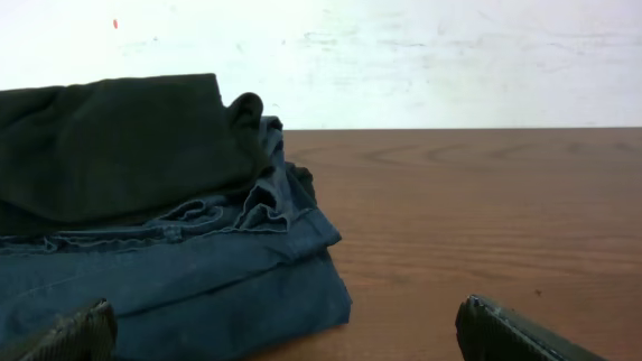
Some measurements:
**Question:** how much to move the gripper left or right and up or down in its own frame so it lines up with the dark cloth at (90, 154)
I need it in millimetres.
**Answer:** 143 mm left; 21 mm down

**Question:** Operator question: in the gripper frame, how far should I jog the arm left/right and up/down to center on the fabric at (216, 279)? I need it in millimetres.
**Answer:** 45 mm left; 81 mm down

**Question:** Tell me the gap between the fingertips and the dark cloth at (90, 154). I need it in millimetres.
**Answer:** 225 mm

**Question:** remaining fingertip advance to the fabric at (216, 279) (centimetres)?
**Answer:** 10.9 cm

